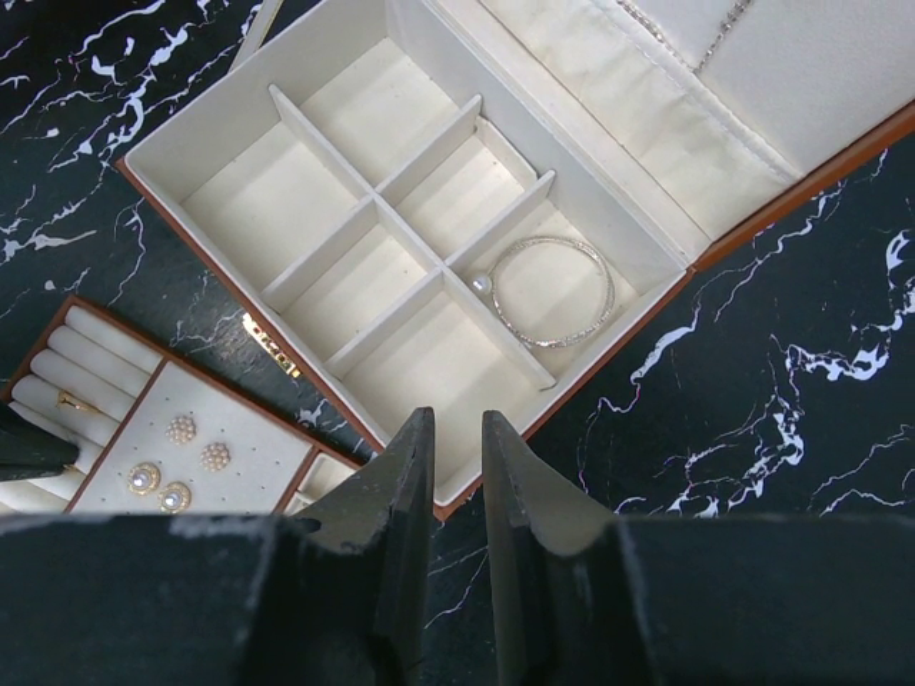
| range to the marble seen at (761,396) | 33 cm. |
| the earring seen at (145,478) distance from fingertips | 21 cm. |
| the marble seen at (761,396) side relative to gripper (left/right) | Right. |
